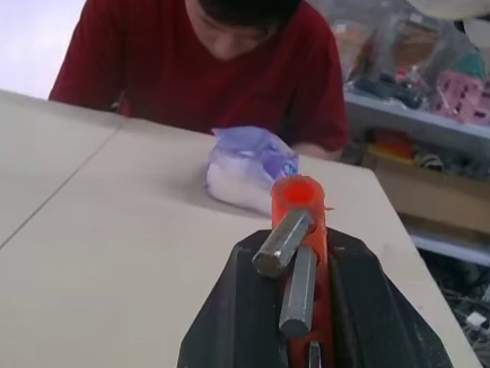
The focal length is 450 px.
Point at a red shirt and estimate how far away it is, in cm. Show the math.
Position in the image: (201, 47)
Edge pixels: (78, 24), (341, 81)
Span in the image = √((341 − 78)² + (81 − 24)²) = 269 px
Actual span ≈ 50.0 cm
Depth = focal length × actual span / span in the image = 450 × 50.0 / 269 = 83.6 cm
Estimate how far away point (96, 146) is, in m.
0.56
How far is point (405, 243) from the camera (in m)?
0.52
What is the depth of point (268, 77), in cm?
83.0
